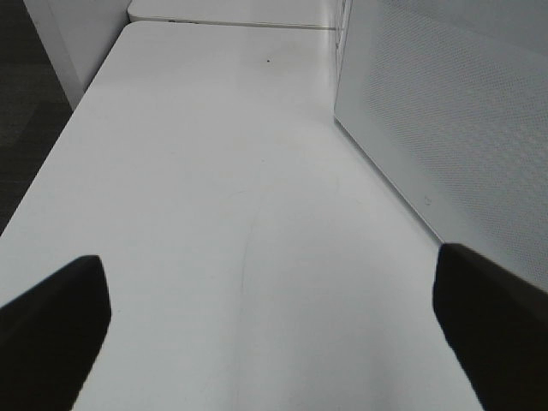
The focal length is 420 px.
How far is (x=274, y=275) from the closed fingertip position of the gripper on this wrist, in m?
0.286

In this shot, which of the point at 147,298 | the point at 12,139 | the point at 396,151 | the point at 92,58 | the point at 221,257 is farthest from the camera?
the point at 12,139

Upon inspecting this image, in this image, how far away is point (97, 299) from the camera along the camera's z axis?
0.375 feet

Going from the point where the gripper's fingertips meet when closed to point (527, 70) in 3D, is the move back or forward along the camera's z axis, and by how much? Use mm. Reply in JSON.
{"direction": "forward", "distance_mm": 157}

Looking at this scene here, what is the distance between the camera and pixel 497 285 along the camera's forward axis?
0.307 feet

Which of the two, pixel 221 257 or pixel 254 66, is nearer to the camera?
pixel 221 257

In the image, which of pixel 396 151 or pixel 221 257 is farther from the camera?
pixel 396 151

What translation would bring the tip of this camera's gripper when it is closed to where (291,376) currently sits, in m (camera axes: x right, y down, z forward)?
(0.016, 0.121, 0.222)

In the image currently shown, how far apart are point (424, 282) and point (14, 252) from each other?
397 mm

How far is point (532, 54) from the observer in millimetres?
271

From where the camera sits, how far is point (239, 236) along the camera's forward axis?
1.414 feet

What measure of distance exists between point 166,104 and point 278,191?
0.214 metres

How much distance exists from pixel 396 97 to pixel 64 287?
37.5 centimetres

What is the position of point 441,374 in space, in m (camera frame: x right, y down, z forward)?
(0.137, 0.152, 0.345)

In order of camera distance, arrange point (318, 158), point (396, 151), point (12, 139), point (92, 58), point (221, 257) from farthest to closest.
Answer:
point (12, 139), point (92, 58), point (318, 158), point (396, 151), point (221, 257)

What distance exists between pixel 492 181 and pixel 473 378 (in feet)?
0.872

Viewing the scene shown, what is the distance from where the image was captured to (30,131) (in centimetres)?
161.0

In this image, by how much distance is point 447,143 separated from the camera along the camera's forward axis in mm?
368

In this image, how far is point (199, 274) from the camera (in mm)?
403

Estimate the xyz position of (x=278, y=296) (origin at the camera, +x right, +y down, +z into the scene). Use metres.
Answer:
(0.006, 0.101, 0.388)

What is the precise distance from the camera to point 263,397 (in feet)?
1.091

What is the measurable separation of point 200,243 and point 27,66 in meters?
1.873

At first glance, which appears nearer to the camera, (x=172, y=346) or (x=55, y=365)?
(x=55, y=365)

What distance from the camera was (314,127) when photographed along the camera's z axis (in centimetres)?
54.1

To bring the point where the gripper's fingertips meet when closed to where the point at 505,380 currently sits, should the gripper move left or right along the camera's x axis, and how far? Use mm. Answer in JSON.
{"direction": "right", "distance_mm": 50}

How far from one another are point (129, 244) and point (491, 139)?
0.338 meters

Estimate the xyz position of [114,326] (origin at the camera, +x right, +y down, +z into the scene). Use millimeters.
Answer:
(-137, 122, 370)
